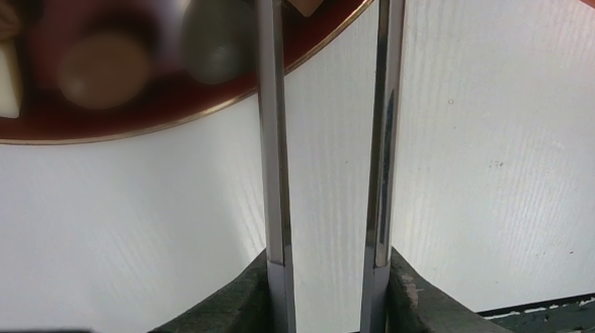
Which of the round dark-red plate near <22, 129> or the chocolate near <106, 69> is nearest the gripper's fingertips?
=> Looks like the chocolate.
